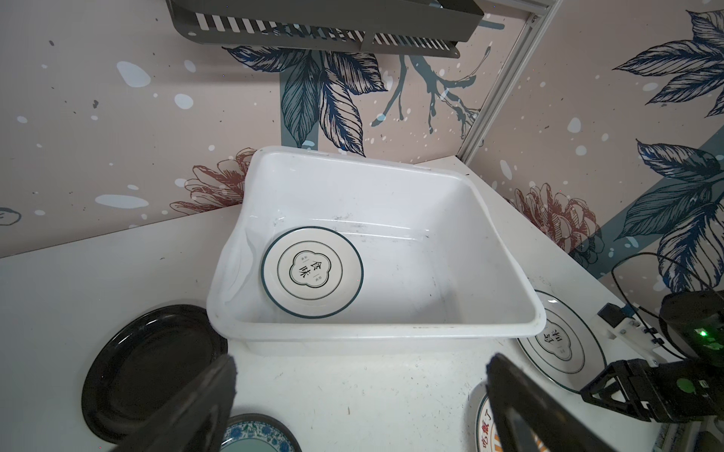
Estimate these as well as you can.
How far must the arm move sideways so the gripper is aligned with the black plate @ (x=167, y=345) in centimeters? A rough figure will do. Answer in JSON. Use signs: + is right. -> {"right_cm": -26}
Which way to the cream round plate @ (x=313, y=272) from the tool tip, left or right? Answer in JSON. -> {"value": "left"}
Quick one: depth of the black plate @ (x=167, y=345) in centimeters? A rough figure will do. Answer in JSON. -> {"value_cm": 35}
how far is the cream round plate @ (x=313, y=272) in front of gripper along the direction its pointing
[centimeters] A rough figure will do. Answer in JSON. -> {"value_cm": 32}
